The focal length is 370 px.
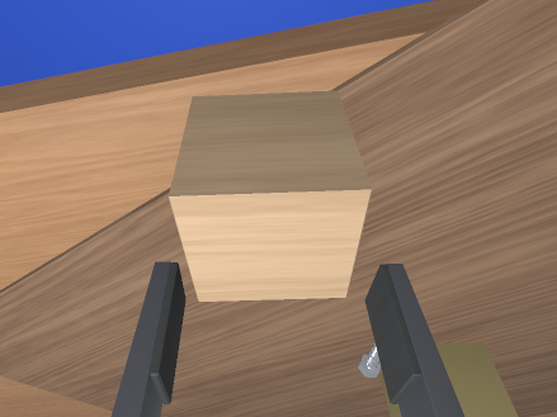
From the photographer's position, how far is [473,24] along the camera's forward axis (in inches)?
4.00

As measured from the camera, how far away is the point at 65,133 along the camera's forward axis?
0.122 m

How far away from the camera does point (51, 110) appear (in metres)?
0.115

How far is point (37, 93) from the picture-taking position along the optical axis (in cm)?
12.3

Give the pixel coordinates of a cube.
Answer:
(269, 197)

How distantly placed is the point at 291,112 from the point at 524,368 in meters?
0.288

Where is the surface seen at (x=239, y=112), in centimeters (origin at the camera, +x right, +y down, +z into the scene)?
(-1.2, -2.8, 10.5)

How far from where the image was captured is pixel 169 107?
0.384 feet

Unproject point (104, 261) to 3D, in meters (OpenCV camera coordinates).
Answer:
(-0.083, 0.025, 0.171)

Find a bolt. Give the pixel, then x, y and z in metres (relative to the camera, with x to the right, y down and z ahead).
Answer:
[369,364], at (0.058, 0.100, 0.248)

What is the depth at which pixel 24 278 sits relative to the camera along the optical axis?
7.04 inches

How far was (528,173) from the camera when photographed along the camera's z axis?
0.144 metres

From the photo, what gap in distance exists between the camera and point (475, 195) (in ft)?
0.496
